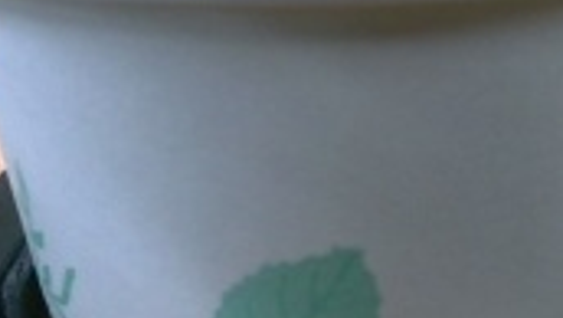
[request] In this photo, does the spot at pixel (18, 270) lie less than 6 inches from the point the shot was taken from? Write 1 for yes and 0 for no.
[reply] 1
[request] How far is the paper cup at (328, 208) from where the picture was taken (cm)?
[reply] ~5 centimeters.
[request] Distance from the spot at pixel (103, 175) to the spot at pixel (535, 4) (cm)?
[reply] ~3 centimeters.
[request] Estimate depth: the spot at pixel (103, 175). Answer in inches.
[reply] ~2 inches.
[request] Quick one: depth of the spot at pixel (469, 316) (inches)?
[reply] ~2 inches.
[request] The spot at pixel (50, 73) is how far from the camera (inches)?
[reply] ~2 inches.
